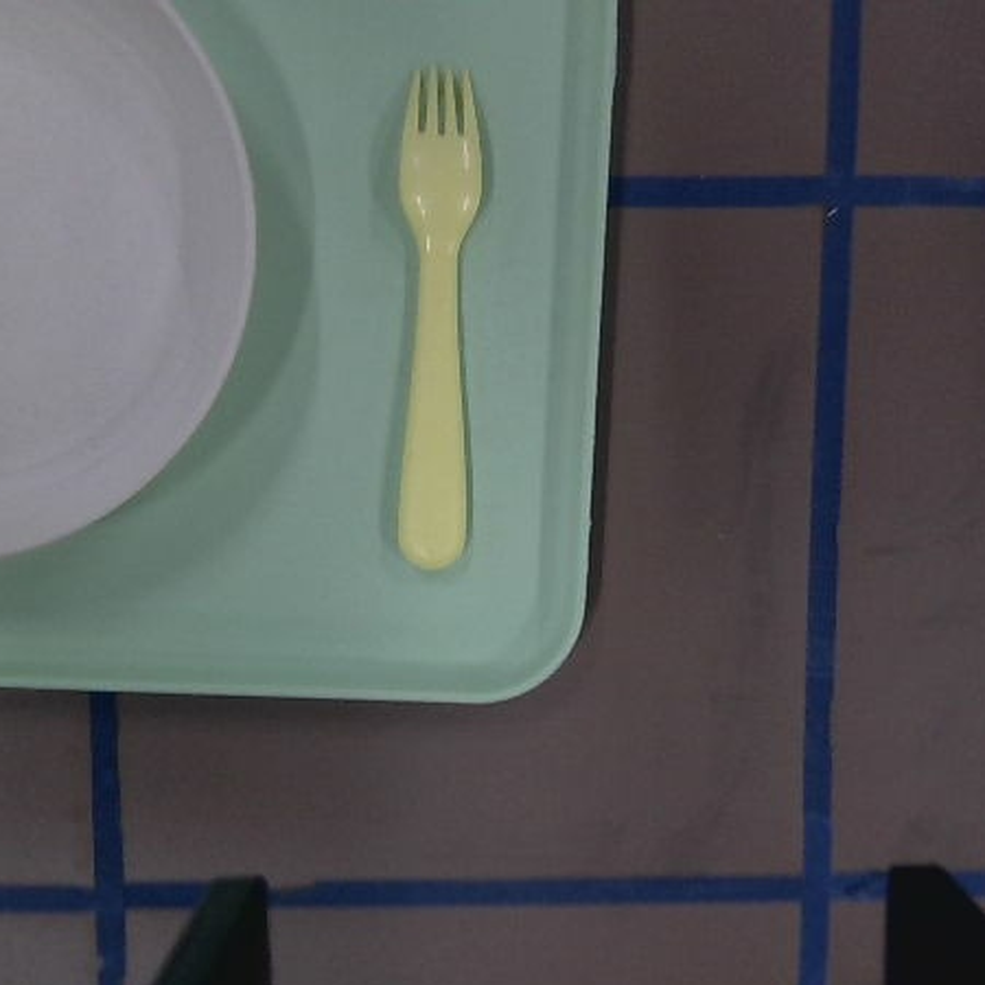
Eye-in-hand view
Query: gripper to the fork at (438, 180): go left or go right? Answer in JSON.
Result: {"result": "left"}
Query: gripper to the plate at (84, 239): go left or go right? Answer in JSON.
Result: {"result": "left"}
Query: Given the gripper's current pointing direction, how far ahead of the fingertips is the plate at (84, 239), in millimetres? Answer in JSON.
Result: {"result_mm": 181}
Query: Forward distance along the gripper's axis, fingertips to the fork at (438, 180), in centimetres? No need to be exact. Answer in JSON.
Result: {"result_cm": 18}
